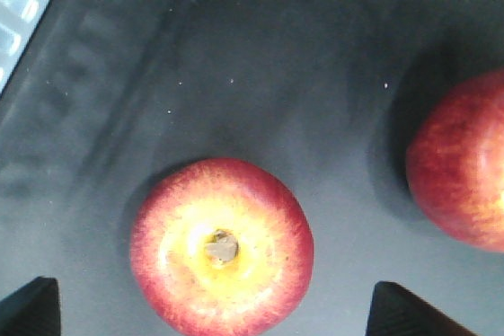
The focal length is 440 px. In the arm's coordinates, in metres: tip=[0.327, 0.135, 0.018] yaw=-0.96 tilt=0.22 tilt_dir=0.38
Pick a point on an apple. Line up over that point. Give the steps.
Apple: at (222, 244)
Spot straight below the gripper: (214, 259)
Offset right in the image ≈ 0.003 m
Offset up in the image ≈ 0.005 m
Image right, in the arm's axes = (cos(yaw), sin(yaw)) = (cos(-0.96), sin(-0.96)) = (0.574, -0.819)
Image up, in the arm's axes = (-sin(yaw), cos(yaw)) = (0.819, 0.574)
Move = offset right × image right + offset up × image up = 0.003 × (0.574, -0.819) + 0.005 × (0.819, 0.574) = (0.006, 0.000) m
Target = tip + move = (0.327, 0.135) + (0.006, 0.000) = (0.333, 0.135) m
Distance to move = √(0.006² + 0.000²) = 0.006 m
Lined up already (within 0.02 m)? 0.006 < 0.02, so yes
